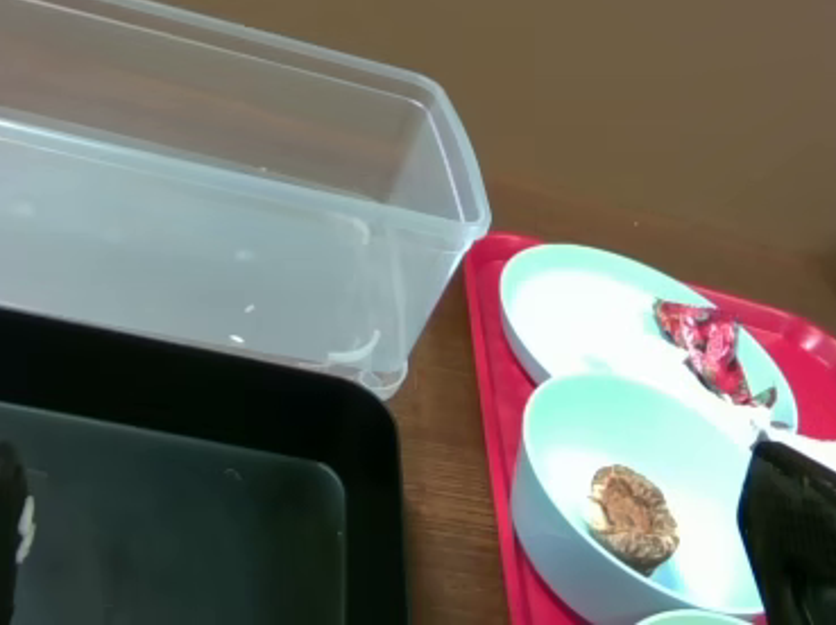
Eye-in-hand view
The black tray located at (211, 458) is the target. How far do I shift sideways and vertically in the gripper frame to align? 7.2 centimetres left, 14.5 centimetres down.
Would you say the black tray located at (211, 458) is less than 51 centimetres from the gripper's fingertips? Yes.
